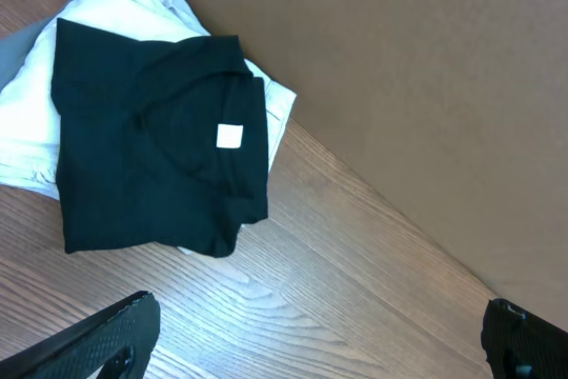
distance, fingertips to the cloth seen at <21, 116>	390 mm
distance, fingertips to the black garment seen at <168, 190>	311 mm
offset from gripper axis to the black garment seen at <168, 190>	left 163 mm, down 85 mm
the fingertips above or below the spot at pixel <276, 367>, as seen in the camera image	above
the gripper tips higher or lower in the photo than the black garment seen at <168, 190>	lower
